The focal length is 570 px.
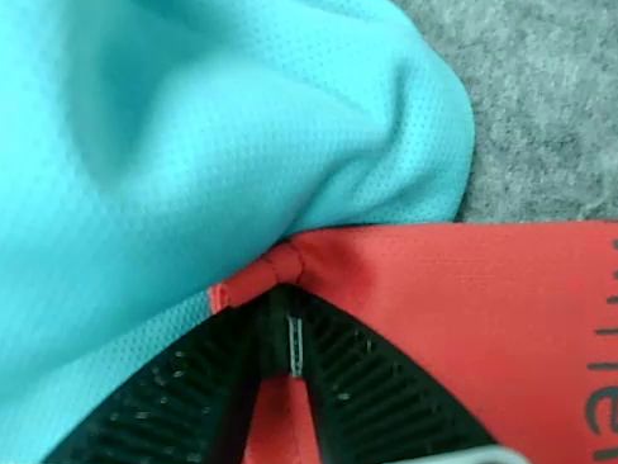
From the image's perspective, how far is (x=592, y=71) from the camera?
0.13m

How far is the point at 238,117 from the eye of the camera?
107 mm

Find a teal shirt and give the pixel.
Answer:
(109,124)

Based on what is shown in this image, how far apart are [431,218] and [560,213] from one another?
33 mm

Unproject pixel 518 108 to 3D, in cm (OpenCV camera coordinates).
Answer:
(4.9, -2.9, 13.4)

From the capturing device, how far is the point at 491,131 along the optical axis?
0.441ft

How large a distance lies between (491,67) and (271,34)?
5.2 centimetres

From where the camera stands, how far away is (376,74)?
12.0cm

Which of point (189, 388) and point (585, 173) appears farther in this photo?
point (585, 173)

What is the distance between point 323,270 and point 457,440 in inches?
1.97

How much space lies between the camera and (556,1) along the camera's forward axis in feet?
0.43

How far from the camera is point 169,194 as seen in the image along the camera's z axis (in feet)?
0.34

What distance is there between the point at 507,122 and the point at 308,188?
0.05 metres

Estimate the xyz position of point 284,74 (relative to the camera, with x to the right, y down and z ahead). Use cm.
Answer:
(-0.5, -3.3, 12.0)

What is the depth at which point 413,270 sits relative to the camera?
0.404 ft

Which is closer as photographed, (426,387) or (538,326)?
(426,387)

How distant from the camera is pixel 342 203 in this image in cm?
12.5
